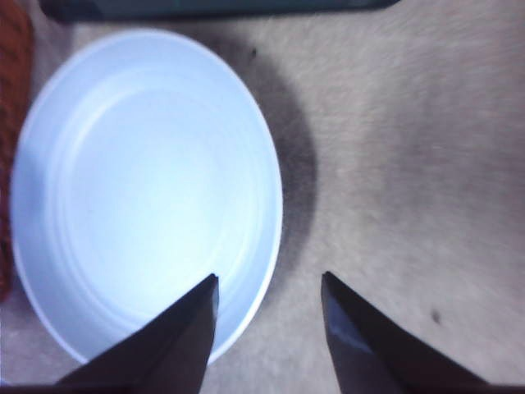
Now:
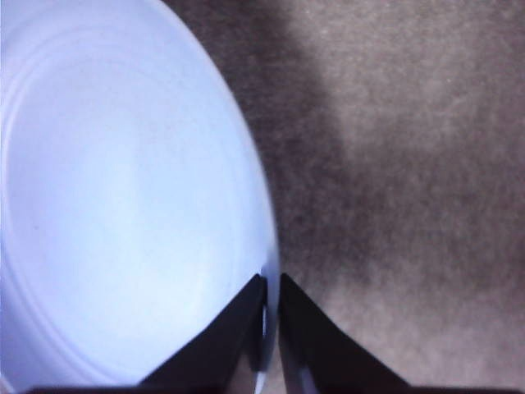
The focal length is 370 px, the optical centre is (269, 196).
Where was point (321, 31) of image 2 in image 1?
[296, 76]
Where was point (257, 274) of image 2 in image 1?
moved
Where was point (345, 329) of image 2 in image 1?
[314, 260]
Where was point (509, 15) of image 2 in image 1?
[396, 65]
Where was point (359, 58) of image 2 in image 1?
[318, 90]
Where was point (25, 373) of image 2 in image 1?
[74, 324]
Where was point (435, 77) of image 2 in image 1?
[360, 100]
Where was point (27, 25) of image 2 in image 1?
[107, 71]
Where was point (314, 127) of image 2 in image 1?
[293, 131]
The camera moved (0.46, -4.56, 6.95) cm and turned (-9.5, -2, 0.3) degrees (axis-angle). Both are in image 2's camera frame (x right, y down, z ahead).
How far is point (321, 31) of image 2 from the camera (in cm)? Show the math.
Match in image 1: (296, 76)
Lens distortion: small
Corrected for the turn = (296, 76) rotated by (9.5, 2, -0.3) degrees = (311, 3)
Disparity in y = 3 - 31 = -28 px
Pixels from centre = 3 - 196 = -193 px
Depth = (focal length × move down - pixels from centre × move ahead) / disparity = (370 × (-4.56) - (-193) × 6.95) / (-28) = (-1687.2 - (-1341.35)) / (-28) = -345.85 / (-28) = 12.4 cm
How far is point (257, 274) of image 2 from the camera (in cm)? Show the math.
Match in image 1: it moved, so can't triangulate
Depth by eye ≈ 12.4 cm
